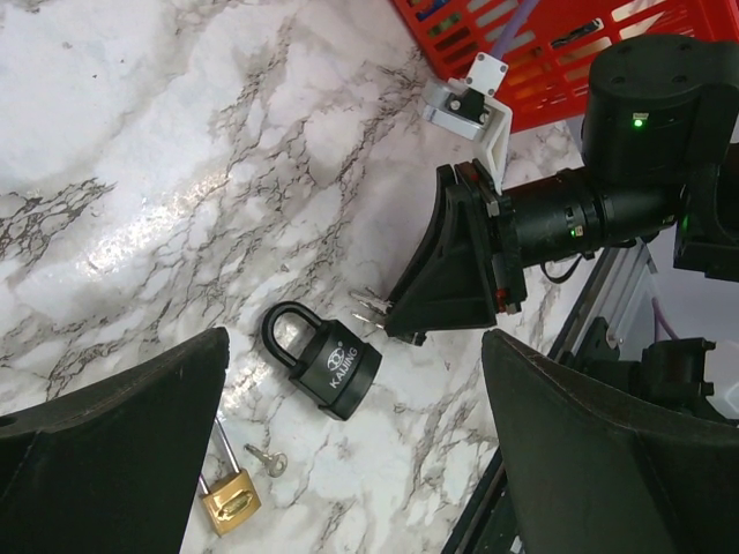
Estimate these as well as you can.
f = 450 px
<question>How far should the jaws open to grab the squat black padlock @ (335, 369), in mm? Return JSON.</question>
<answer>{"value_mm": 52}</answer>
<question>Give an estimate of the overall length of the squat black padlock @ (335, 369). In mm, please. Return JSON.</question>
<answer>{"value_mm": 87}</answer>
<question>Tell me the distance from the viewpoint to the brass padlock @ (232, 502). In mm, please. Return JSON.</question>
<answer>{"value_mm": 269}</answer>
<question>How far away does the key @ (275, 462) sit from the point where this was shot, in mm? Return JSON.</question>
<answer>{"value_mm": 301}</answer>
